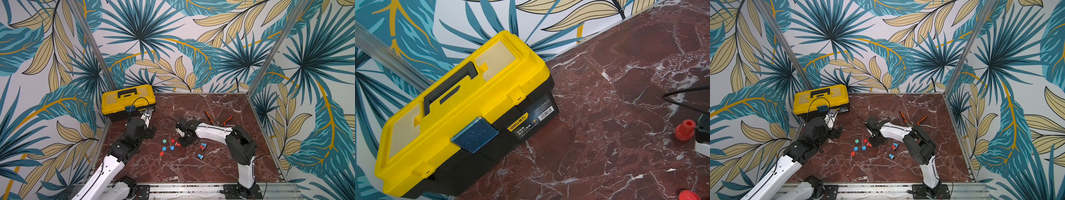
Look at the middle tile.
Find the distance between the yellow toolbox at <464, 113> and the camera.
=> About 28.2 centimetres
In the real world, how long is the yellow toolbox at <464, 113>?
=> About 35.2 centimetres
